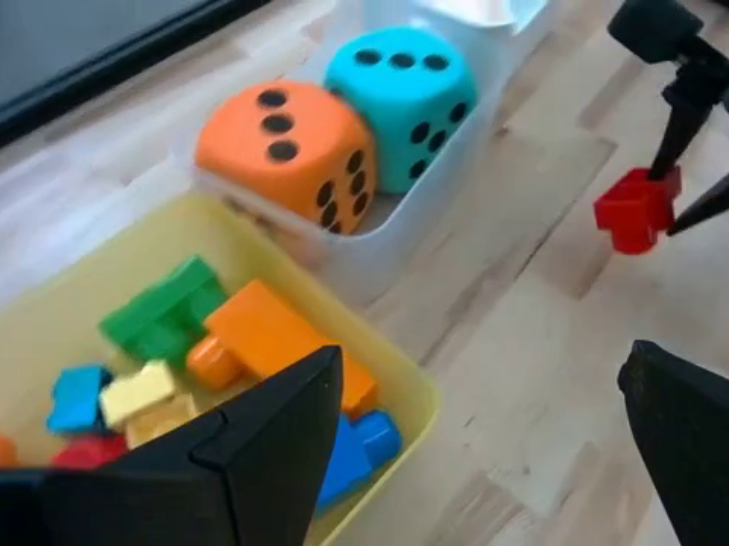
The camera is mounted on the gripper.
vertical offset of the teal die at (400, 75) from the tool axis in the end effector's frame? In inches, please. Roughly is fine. Up: 3 in
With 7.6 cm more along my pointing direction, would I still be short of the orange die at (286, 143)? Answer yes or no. Yes
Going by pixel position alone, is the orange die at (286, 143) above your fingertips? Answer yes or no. Yes
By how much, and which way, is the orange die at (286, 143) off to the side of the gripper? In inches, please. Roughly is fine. Left: 4 in
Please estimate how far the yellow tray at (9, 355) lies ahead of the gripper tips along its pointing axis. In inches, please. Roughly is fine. 5 in
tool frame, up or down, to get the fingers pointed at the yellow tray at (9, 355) Down
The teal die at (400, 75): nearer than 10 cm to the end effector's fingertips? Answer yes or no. No
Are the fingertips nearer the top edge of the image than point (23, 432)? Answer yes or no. Yes
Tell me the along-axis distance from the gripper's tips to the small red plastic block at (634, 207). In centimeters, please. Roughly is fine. 19 cm
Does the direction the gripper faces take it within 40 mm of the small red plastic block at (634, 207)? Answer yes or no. No
